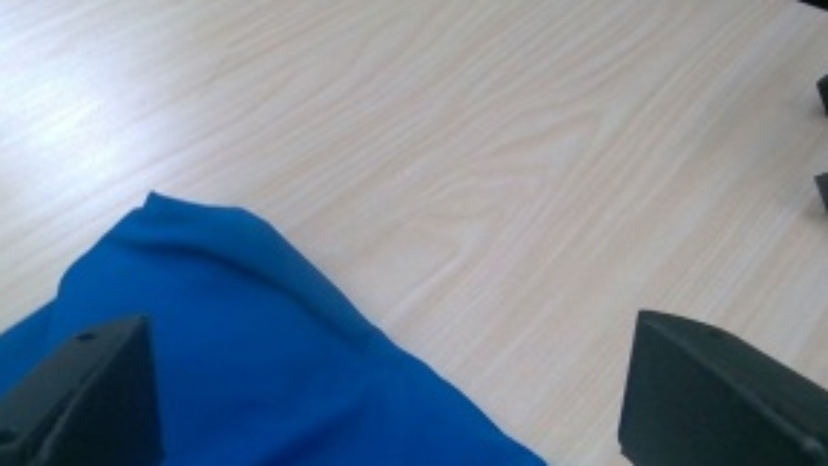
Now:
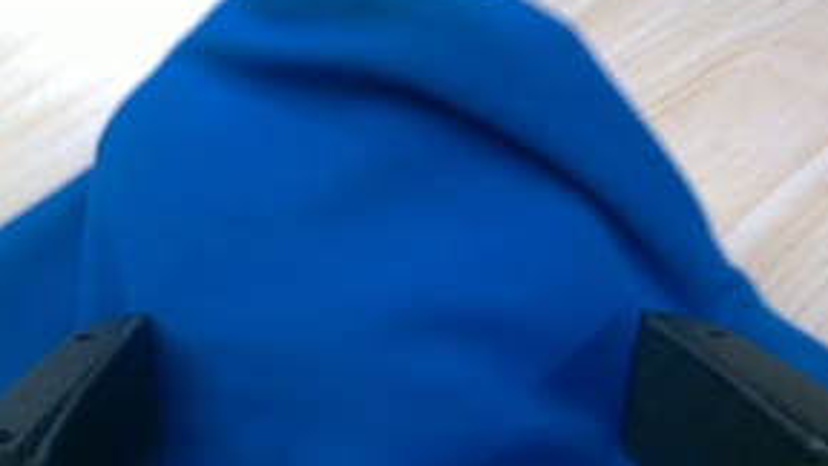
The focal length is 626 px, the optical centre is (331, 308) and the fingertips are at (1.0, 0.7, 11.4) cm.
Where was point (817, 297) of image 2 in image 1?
[430, 339]
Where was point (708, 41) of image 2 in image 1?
[390, 217]
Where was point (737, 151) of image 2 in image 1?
[399, 270]
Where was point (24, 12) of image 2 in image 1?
[15, 223]
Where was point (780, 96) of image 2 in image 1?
[424, 242]
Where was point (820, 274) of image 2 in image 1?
[433, 328]
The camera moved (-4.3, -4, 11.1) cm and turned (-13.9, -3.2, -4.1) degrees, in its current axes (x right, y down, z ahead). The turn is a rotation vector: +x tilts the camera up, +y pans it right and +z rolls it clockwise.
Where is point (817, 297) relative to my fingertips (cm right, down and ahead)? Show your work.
Match in image 1: (430, 339)
Lens distortion: small
Without the rotation = (430, 339) rotated by (13.9, 3.2, 4.1) degrees = (471, 194)
Disparity in x = 471 - 817 = -346 px
Pixels from centre = 471 - 331 = 140 px
Depth = (focal length * move right - pixels from centre * move ahead) / disparity = (626 * (-4.3) - 140 * 11.1) / (-346) = (-2691.8 - 1554) / (-346) = -4245.8 / (-346) = 12.3 cm
Right of the camera ~ 9.7 cm
Down from the camera ~ -0.2 cm
Offset = (right, down, depth) - fingertips = (9.7, -0.2, 12.3) - (1.0, 0.7, 11.4) = (8.7, -0.9, 0.9) cm
Between the fingers? no
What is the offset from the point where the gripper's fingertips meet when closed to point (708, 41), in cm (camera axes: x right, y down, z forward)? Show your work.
Match in image 1: (390, 217)
Lens distortion: small
Without the rotation = (390, 217) rotated by (13.9, 3.2, 4.1) degrees = (443, 58)
Disparity in x = 443 - 708 = -265 px
Pixels from centre = 443 - 331 = 112 px
Depth = (focal length * move right - pixels from centre * move ahead) / disparity = (626 * (-4.3) - 112 * 11.1) / (-265) = (-2691.8 - 1243.2) / (-265) = -3935 / (-265) = 14.8 cm
Right of the camera = (x - centre x) * depth / focal length = (708 - 331) * 14.8 / 626 = 8.9 cm
Down from the camera = (y - centre y) * depth / focal length = (41 - 308) * 14.8 / 626 = -6.3 cm
Offset = (right, down, depth) - fingertips = (8.9, -6.3, 14.8) - (1.0, 0.7, 11.4) = (7.9, -7.0, 3.4) cm
Between the fingers? no
